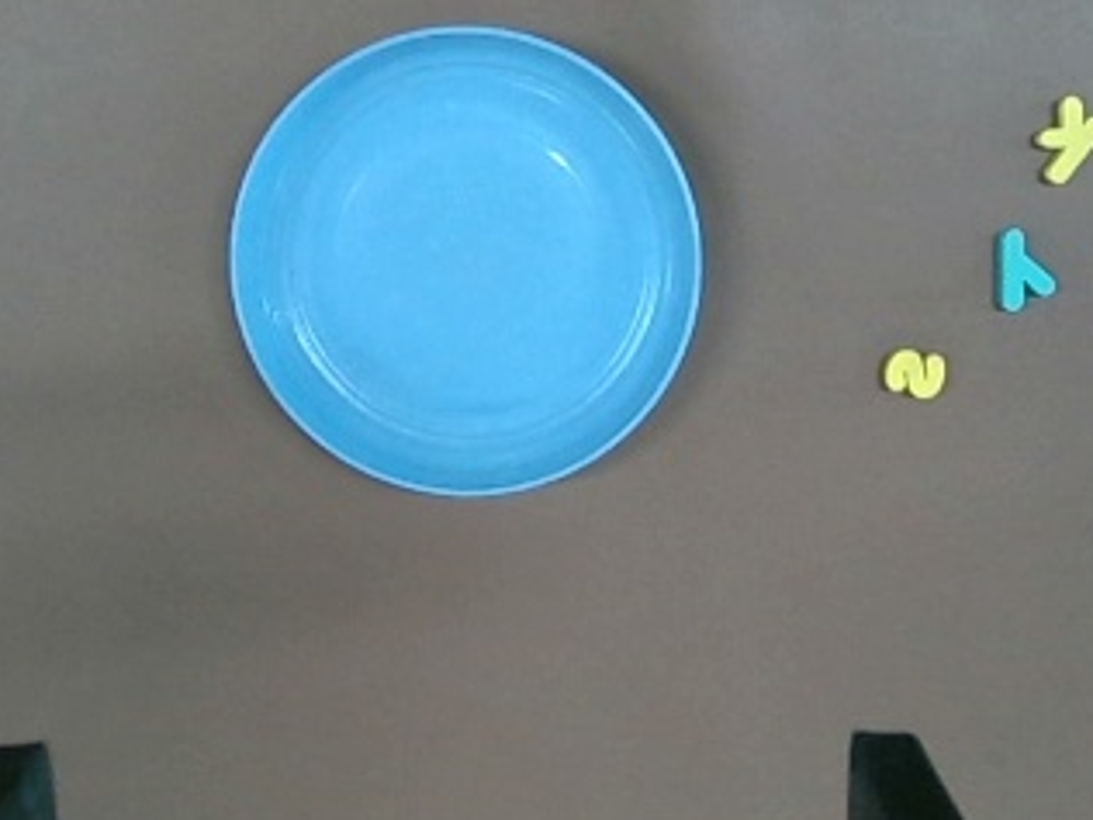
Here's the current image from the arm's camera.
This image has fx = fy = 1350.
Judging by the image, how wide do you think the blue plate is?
~199 mm
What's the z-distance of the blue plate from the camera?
~579 mm
